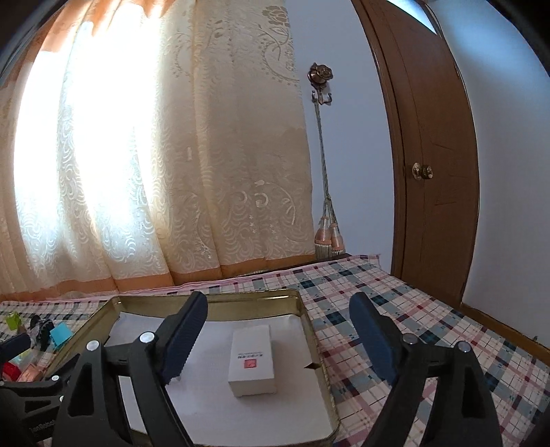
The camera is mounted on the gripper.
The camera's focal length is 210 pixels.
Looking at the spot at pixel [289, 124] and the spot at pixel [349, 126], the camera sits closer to the spot at pixel [289, 124].
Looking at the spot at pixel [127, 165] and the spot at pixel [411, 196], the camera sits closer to the spot at pixel [127, 165].
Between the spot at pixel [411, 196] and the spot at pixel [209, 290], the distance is 67.1 centimeters.
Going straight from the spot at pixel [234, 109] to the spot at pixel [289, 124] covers 10.9 centimeters.
